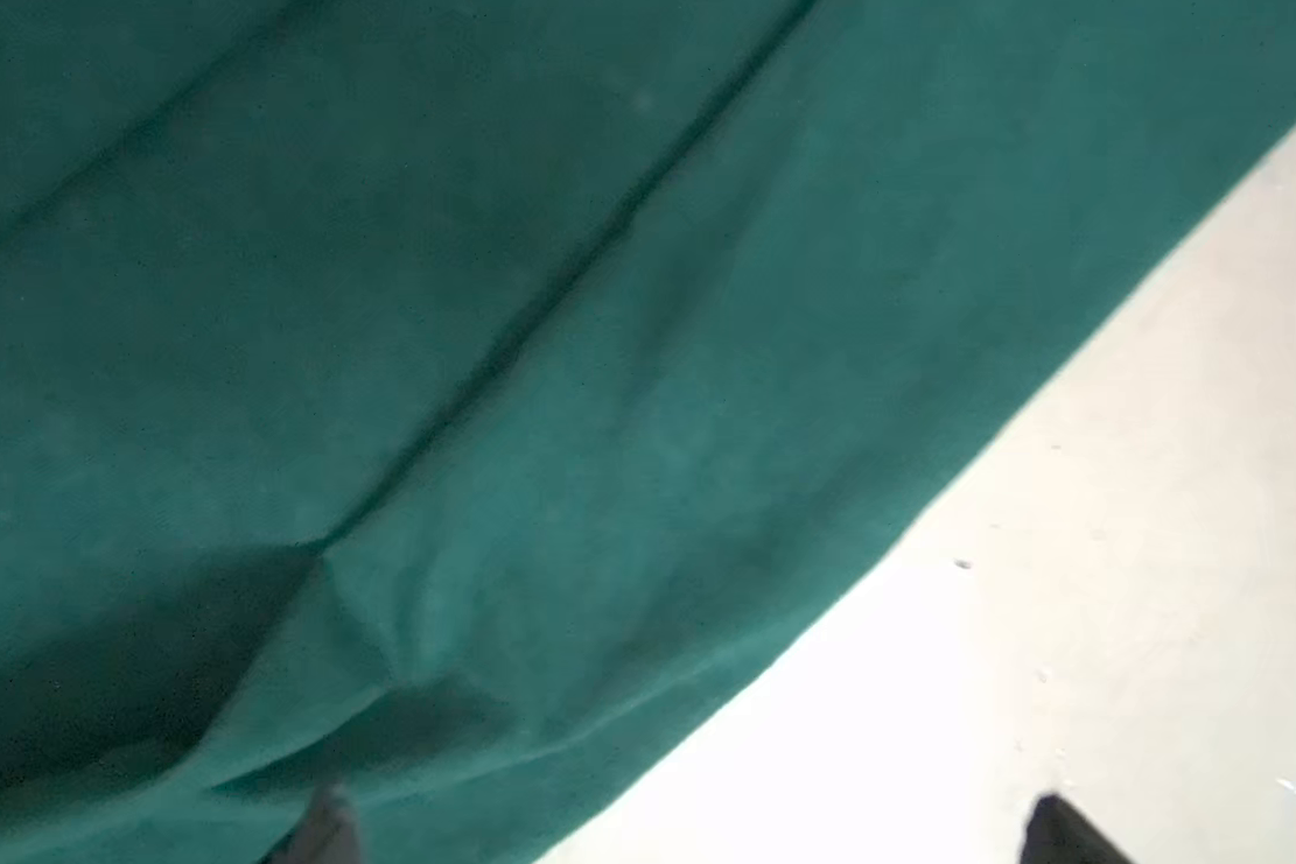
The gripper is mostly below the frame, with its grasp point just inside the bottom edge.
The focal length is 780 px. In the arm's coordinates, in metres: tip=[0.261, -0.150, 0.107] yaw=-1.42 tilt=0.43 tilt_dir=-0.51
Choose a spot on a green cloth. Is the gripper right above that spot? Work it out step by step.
Green cloth: pixel (379, 182)
Going straight down, the gripper lands at: (578, 576)
Gap right in the image ≈ -0.037 m
Gap up in the image ≈ 0.080 m
Image right, in the arm's axes = (cos(yaw), sin(yaw)) = (cos(-1.42), sin(-1.42)) = (0.150, -0.989)
Image up, in the arm's axes = (-sin(yaw), cos(yaw)) = (0.989, 0.150)
Move = gap right · image right + gap up · image up = -0.037 · (0.150, -0.989) + 0.080 · (0.989, 0.150) = (0.074, 0.049) m
Target = tip + move = (0.261, -0.150) + (0.074, 0.049) = (0.335, -0.101) m
Length of the move = √(0.074² + 0.049²) = 0.089 m
Lined up (within 0.02 m)? 0.089 ≥ 0.02, so no
